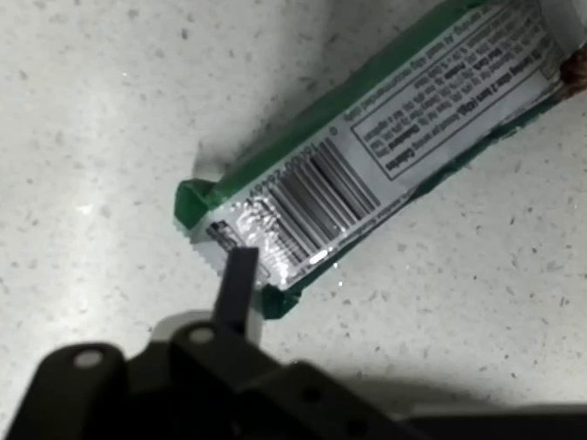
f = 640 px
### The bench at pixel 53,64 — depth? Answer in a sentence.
I'd say 19.1 cm.

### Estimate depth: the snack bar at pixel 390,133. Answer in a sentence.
Its depth is about 17.4 cm.

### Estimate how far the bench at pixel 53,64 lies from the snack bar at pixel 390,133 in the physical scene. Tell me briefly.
Close to 10.2 cm.

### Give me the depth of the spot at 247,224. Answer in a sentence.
The spot at 247,224 sits about 18.6 cm away.

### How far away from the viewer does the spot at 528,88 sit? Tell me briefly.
Maybe 17.0 cm.

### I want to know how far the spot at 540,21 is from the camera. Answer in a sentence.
The spot at 540,21 sits about 18.0 cm away.

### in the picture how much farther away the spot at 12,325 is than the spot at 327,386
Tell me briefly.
Estimated 13.4 cm.

